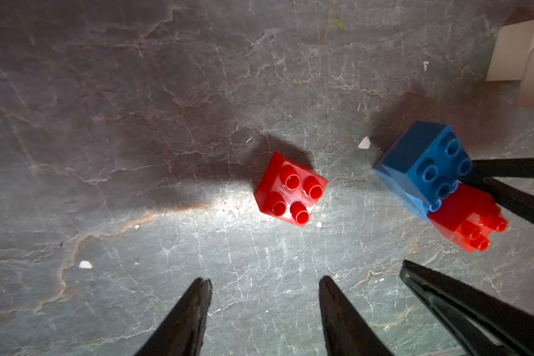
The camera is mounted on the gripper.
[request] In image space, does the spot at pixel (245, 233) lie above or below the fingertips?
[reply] Above.
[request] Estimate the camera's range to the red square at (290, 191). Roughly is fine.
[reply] 5 in.
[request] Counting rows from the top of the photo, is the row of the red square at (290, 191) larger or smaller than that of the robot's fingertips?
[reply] Smaller.
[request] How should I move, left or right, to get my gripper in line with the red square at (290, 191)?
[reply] Right.
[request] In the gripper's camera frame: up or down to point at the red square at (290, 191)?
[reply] Up.
